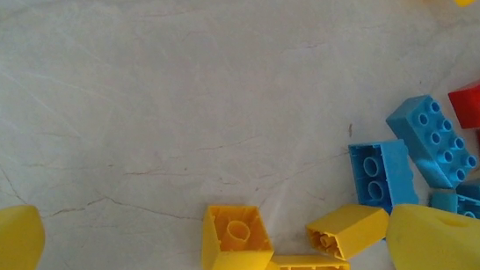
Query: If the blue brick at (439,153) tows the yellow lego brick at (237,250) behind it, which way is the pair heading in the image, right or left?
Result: right
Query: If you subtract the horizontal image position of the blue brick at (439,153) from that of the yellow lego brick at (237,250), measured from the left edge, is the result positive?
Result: no
